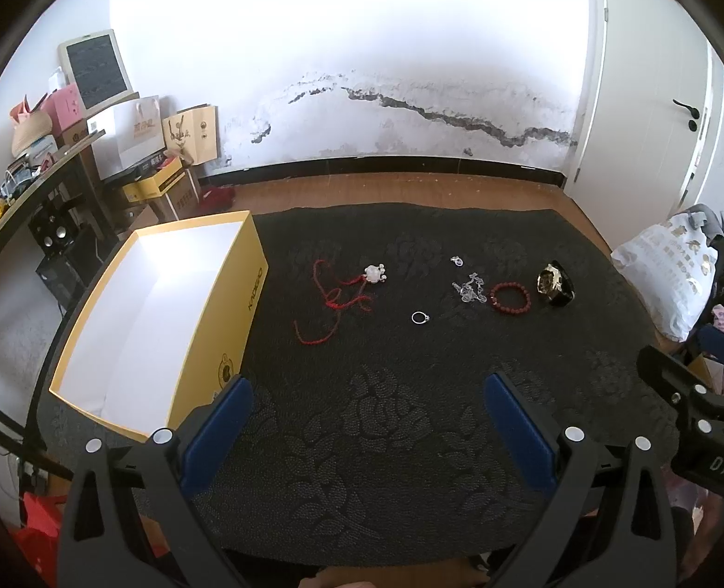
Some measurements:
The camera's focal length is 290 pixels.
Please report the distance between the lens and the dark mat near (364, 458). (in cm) Close to 25.0 centimeters.
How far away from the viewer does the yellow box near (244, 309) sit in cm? Estimated at 33.6 centimeters.
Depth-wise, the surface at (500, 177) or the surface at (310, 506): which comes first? That would be the surface at (310, 506).
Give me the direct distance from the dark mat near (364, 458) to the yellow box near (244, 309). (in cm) Close to 22.5 centimeters.
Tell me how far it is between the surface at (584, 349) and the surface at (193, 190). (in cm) ~176.0 centimeters
